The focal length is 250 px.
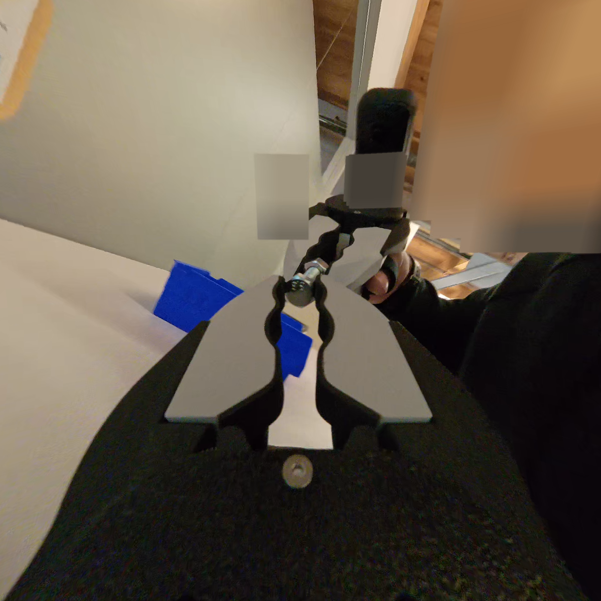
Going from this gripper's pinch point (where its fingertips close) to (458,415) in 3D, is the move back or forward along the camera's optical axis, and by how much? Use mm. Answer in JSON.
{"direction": "back", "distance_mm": 79}

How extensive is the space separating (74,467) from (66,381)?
0.269 ft

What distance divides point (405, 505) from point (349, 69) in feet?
12.680

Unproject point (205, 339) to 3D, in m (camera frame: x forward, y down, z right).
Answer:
(0.087, 0.013, -0.033)

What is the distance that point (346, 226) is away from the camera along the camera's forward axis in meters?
0.224

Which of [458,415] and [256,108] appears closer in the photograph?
[458,415]

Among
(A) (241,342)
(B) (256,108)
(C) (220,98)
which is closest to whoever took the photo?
(A) (241,342)

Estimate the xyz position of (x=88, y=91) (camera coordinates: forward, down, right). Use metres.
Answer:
(0.494, -0.409, -0.415)

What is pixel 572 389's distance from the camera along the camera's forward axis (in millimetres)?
185

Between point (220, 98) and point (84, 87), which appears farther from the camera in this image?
point (220, 98)

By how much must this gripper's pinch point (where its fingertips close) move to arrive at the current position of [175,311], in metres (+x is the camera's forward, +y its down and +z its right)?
(0.286, 0.029, -0.213)

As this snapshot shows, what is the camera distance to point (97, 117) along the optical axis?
1.730 feet

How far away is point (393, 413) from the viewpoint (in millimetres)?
65

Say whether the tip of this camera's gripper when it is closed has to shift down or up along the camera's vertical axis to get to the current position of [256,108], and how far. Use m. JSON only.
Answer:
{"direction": "up", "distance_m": 0.717}

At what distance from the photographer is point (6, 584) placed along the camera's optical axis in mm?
92

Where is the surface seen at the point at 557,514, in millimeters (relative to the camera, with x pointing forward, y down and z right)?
(159, 135, 162)

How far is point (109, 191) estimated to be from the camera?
626 mm

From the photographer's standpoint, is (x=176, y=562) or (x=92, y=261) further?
(x=92, y=261)

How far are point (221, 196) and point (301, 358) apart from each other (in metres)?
0.858

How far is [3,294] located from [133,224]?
554 millimetres

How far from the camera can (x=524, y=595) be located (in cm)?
3.7

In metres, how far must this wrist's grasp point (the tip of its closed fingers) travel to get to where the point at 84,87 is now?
0.671

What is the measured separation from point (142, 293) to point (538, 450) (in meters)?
0.613

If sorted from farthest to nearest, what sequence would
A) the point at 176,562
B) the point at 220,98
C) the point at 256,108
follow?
the point at 256,108
the point at 220,98
the point at 176,562

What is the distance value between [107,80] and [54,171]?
214mm

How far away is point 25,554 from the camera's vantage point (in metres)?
0.101

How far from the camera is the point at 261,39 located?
2.647 feet
